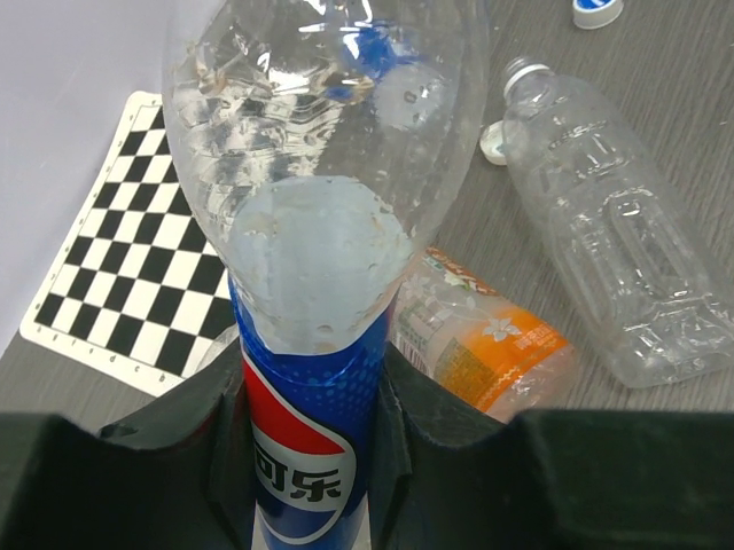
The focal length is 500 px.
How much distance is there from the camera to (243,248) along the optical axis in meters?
0.072

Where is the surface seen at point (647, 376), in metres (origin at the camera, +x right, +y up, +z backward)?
(0.125, -0.046, -0.233)

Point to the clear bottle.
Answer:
[625, 264]

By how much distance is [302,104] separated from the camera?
0.069m

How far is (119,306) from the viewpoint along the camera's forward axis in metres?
0.470

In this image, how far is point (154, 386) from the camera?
0.407 meters

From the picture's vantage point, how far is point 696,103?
12.33 inches

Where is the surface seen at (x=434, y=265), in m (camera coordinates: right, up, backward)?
(0.036, 0.005, -0.277)

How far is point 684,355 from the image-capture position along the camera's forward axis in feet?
0.721

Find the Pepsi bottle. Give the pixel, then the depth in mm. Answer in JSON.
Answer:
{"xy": [321, 172], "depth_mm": 70}

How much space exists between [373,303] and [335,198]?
1.7cm

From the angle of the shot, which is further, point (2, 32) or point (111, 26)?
point (111, 26)

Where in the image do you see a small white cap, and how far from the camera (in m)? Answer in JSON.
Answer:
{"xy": [493, 138], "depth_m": 0.350}

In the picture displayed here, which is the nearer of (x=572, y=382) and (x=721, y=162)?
(x=572, y=382)

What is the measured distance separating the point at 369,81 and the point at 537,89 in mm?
268

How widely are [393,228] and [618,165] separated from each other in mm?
224

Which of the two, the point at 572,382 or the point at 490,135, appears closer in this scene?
the point at 572,382

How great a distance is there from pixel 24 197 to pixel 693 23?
64.0cm

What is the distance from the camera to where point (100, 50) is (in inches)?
22.26

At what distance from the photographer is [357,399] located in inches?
3.58
